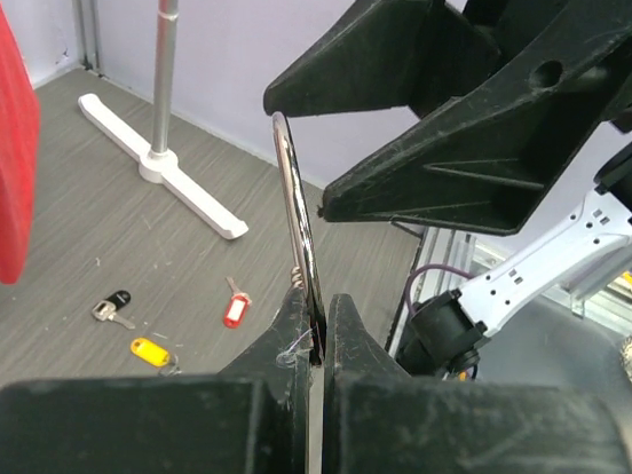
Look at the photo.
Input: Can you see whether the point at (529, 77) or the point at (14, 279) is farther from the camera?
Output: the point at (14, 279)
Input: From this vantage point, how far off is the point at (134, 102)?
Output: about 817 mm
Input: Please tell me whether the point at (385, 203) or the point at (57, 316) is farther from the camera.
Output: the point at (57, 316)
Input: Quick one: depth of the point at (473, 64)?
Output: about 185 mm
Input: At what distance from the camera does the point at (603, 221) appear?
Output: about 452 mm
Input: Straight-line distance, the point at (14, 279) to the point at (134, 102)?
Output: about 492 mm
